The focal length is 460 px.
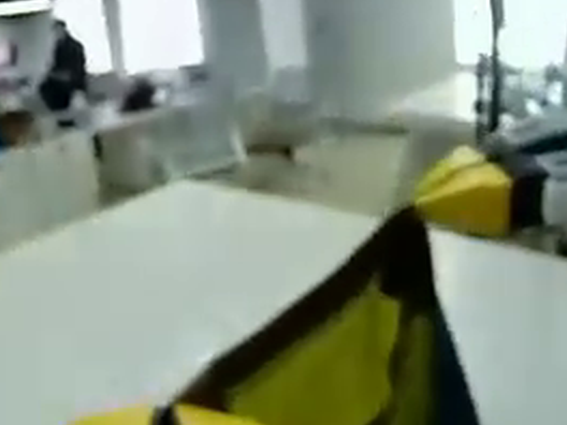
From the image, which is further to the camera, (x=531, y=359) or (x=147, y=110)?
(x=147, y=110)

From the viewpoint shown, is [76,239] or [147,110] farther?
[147,110]

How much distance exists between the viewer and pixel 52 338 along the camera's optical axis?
590mm

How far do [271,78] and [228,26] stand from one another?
3.483 ft

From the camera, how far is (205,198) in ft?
3.771

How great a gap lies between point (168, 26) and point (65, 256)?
4.898 meters

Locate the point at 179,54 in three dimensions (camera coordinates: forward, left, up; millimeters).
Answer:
(5113, 1172, 1886)

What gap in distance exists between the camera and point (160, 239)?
0.924 m

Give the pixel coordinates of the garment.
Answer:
(359, 389)

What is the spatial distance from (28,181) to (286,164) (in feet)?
7.747

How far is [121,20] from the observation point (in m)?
5.307

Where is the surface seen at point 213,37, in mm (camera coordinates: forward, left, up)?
(4526, 665, 1838)

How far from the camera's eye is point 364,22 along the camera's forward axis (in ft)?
15.489

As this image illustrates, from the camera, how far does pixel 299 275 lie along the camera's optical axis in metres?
0.771

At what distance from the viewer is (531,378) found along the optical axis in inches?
19.45

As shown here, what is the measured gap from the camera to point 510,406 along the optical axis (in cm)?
45.8

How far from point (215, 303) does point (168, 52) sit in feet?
16.682

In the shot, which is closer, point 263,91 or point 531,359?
point 531,359
